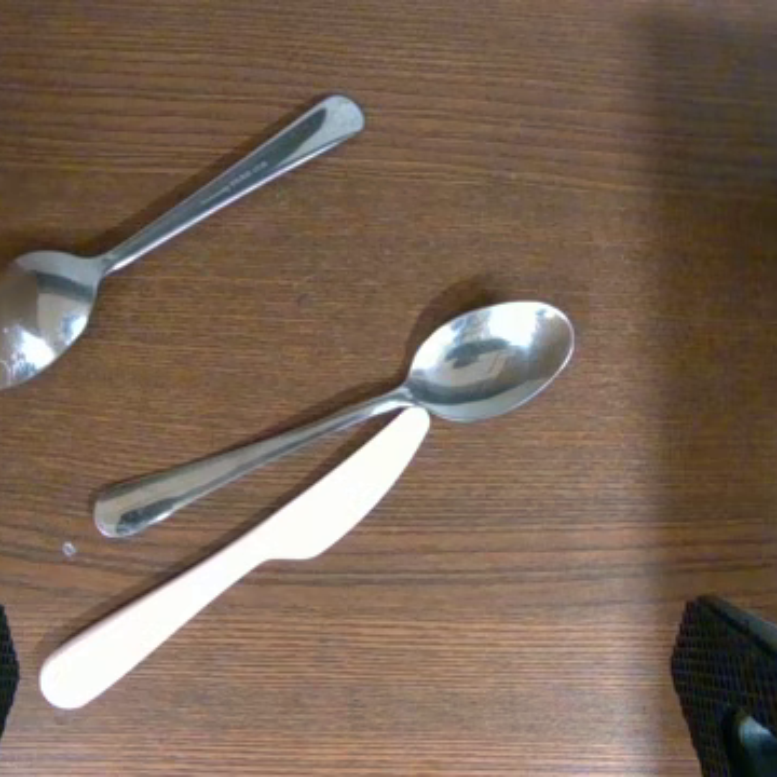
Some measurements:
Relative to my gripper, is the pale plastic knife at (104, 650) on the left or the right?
left
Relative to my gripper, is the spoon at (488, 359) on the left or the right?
right
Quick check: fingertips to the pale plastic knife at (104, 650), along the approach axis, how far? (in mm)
123 mm
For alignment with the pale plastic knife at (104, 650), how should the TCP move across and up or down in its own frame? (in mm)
92 mm to the left; 132 mm down
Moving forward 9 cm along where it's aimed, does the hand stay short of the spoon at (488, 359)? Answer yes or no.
yes
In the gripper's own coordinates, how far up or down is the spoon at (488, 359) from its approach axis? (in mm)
39 mm down
